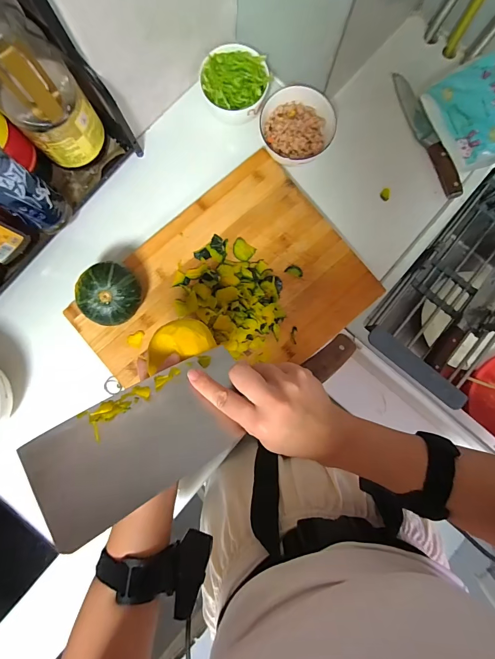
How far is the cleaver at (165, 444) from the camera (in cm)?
30.3
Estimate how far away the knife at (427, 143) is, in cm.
54.1
